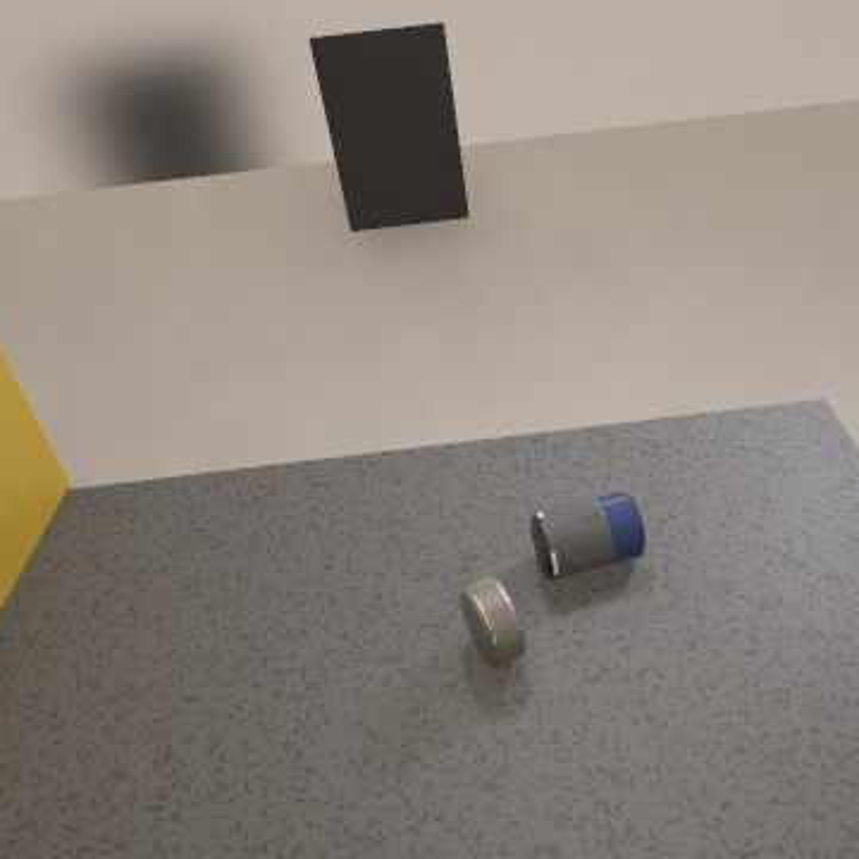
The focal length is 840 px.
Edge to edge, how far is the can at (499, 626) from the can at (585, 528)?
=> roughly 67 mm
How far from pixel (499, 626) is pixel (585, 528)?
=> roughly 156 mm
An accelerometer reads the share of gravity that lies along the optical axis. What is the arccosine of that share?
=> roughly 55 deg
